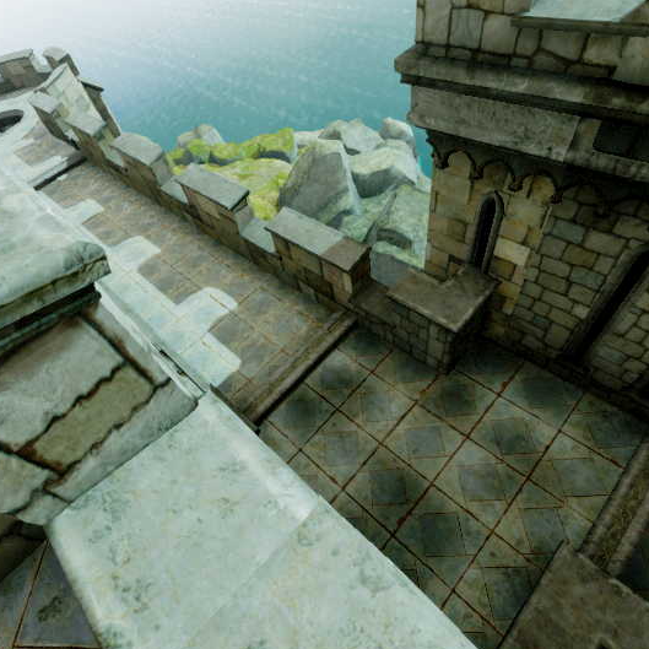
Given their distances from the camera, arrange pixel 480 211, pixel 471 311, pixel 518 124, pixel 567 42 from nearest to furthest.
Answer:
1. pixel 567 42
2. pixel 518 124
3. pixel 480 211
4. pixel 471 311

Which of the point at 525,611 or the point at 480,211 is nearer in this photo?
the point at 525,611

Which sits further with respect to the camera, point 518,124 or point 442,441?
point 442,441

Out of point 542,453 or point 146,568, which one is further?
point 542,453

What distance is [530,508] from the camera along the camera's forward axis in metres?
5.93

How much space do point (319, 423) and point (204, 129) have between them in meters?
39.9

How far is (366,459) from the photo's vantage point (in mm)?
6654

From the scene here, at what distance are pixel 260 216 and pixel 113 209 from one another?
13847mm

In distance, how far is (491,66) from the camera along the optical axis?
14.1ft

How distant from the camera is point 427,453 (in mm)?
6590

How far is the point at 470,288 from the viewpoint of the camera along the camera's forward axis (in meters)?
6.52

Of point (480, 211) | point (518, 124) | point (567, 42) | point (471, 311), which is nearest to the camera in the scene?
point (567, 42)

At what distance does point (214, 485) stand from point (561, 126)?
4.88 meters

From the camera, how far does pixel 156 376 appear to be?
1202mm

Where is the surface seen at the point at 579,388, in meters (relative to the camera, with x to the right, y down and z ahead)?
(4.28, 1.09, 6.92)

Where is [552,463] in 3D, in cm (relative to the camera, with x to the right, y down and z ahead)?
(349, 215, 627)

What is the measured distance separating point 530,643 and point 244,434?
5283 mm

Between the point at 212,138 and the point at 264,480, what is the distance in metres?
43.9

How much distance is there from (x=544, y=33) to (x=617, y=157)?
4.57ft

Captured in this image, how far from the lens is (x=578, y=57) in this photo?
12.6 feet

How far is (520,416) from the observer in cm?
676

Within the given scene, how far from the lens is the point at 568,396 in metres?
6.86

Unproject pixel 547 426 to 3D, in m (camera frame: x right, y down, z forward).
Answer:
(3.60, 1.66, 6.61)
